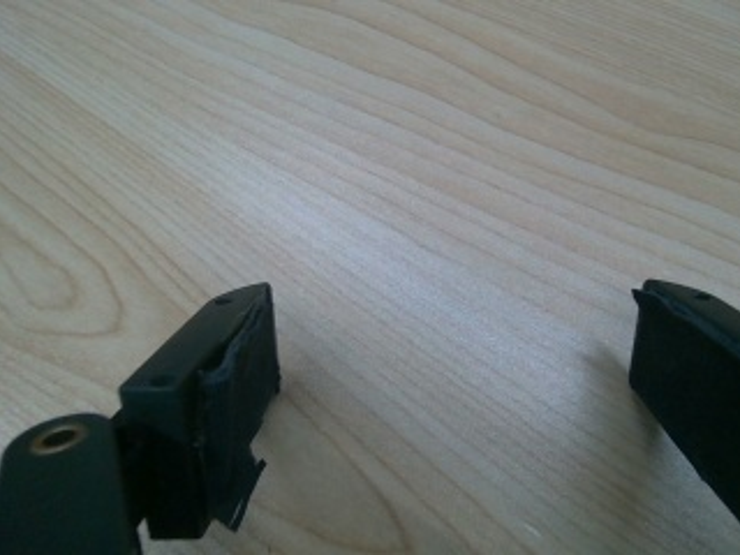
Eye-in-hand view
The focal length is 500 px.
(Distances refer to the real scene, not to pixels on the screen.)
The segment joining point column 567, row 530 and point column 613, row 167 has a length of 95 mm.
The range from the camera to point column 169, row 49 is 166 mm.
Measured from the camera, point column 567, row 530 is 100 mm away.
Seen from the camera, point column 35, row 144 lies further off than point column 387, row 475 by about 45 mm.
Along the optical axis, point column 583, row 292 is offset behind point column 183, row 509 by 53 mm.
